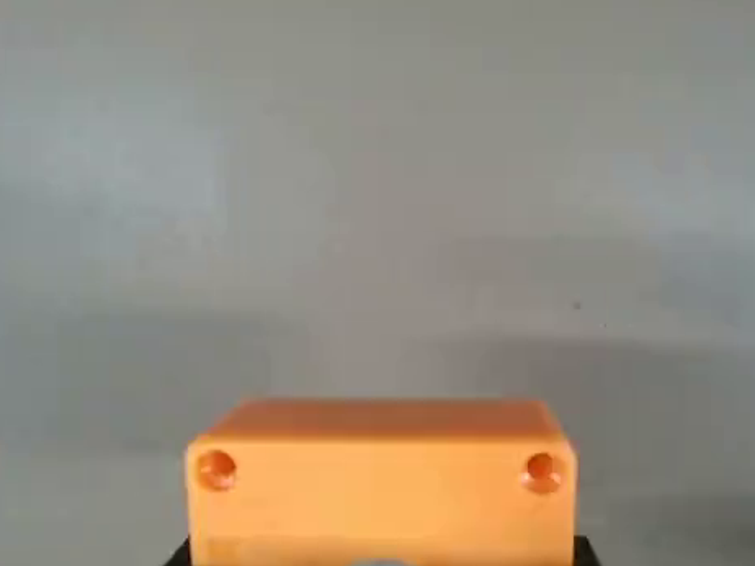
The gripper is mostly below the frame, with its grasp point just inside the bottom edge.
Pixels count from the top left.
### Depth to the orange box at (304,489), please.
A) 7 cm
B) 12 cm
B)

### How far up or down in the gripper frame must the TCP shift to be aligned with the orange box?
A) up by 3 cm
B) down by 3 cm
A)

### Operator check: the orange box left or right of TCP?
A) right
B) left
B)

